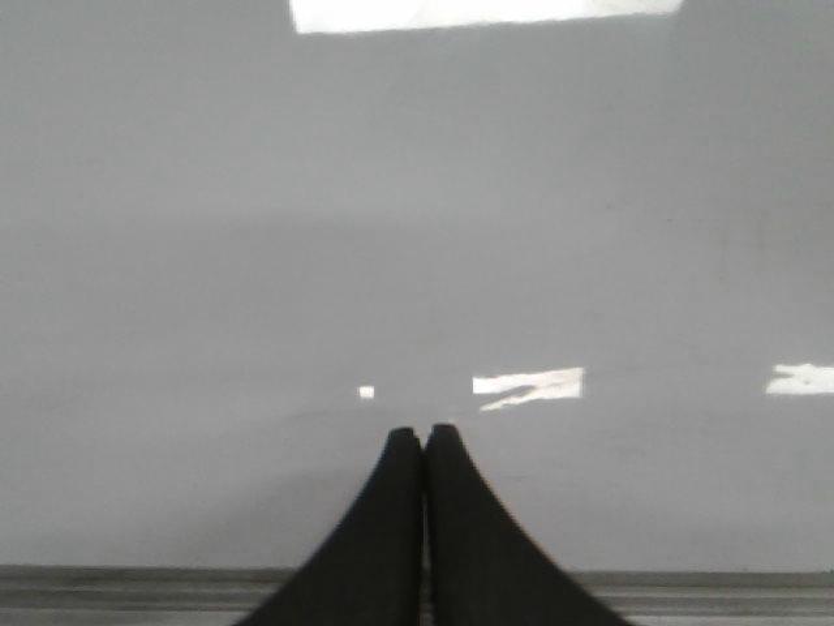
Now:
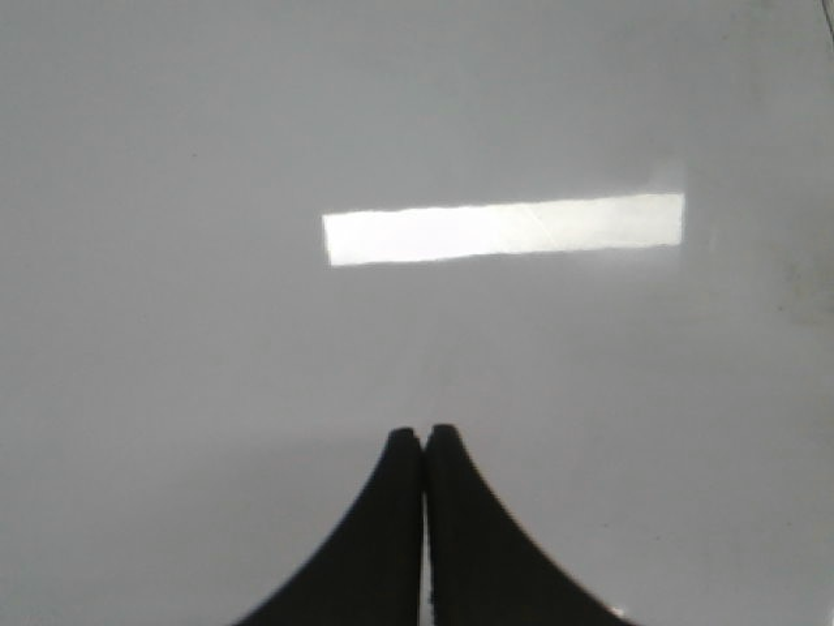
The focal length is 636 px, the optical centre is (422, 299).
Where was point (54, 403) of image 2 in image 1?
out of view
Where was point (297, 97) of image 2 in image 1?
out of view
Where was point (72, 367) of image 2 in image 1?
out of view
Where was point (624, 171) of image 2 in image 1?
out of view
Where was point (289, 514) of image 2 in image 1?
[238, 211]
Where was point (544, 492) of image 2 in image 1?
[539, 187]
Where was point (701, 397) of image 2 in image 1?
[741, 74]
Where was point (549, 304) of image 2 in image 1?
out of view
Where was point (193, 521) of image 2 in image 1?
[123, 217]
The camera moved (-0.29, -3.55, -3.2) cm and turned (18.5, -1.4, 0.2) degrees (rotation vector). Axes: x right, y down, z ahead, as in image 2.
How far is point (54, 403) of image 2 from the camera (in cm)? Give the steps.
Same point in image 1: out of view, so can't triangulate
Depth by eye ≈ 21.5 cm
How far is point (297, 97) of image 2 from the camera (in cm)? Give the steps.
Same point in image 1: out of view, so can't triangulate
Depth by eye ≈ 22.3 cm
